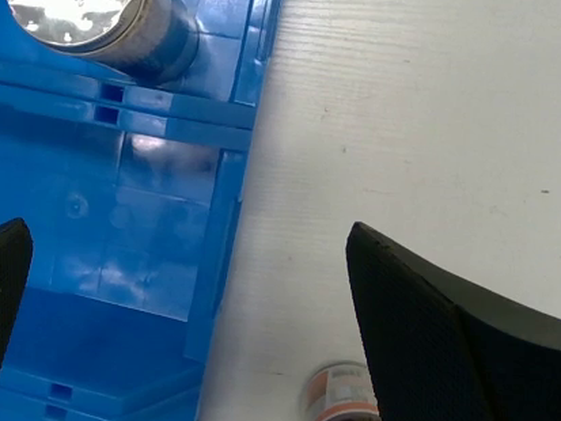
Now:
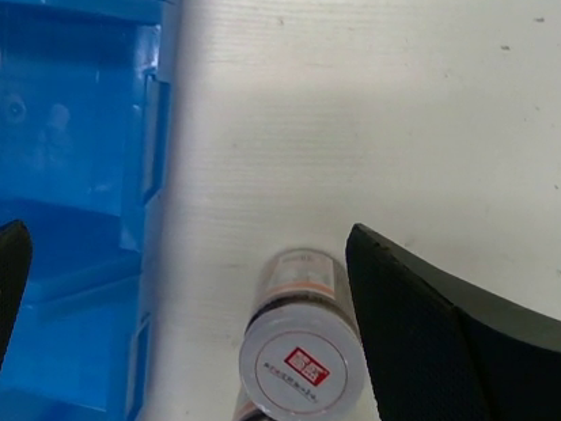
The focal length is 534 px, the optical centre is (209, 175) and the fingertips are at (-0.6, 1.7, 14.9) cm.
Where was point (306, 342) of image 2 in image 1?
out of view
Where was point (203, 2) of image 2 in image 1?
[271, 124]
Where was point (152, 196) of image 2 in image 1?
[218, 306]
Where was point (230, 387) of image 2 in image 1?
out of view
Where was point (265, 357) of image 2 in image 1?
out of view
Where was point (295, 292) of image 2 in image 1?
[354, 414]
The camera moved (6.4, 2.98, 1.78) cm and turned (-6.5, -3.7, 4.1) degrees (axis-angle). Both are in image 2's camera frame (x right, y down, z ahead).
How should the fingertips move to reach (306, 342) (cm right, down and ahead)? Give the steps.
In image 1: out of view, so can't triangulate
Depth by eye ≈ 25.4 cm
Right of the camera = (x - centre x) · depth / focal length = (306 - 209) · 25.4 / 534 = 4.6 cm
Down from the camera = (y - centre y) · depth / focal length = (342 - 175) · 25.4 / 534 = 7.9 cm
From the fingertips = (right, down, depth) - fingertips = (4.6, 7.9, 25.4) - (-0.6, 1.7, 14.9) = (5.2, 6.2, 10.5) cm
Would closing now pinch that exact spot? no
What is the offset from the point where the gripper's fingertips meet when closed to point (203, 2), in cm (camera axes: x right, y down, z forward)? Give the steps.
In image 1: (271, 124)
Lens distortion: small
Without the rotation = (271, 124) rotated by (6.5, 3.7, -4.1) degrees = (302, 55)
Shift in x = 302 - 203 = 99 px
Pixels from centre = 302 - 209 = 93 px
Depth = (focal length · move right - pixels from centre · move ahead) / shift = (534 · 6.4 - 93 · 1.78) / 99 = (3417.6 - 165.54) / 99 = 3252.06 / 99 = 32.8 cm
Right of the camera = (x - centre x) · depth / focal length = (203 - 209) · 32.8 / 534 = -0.4 cm
Down from the camera = (y - centre y) · depth / focal length = (2 - 175) · 32.8 / 534 = -10.6 cm
From the fingertips = (right, down, depth) - fingertips = (-0.4, -10.6, 32.8) - (-0.6, 1.7, 14.9) = (0.2, -12.3, 17.9) cm
Would closing now pinch that exact spot? no
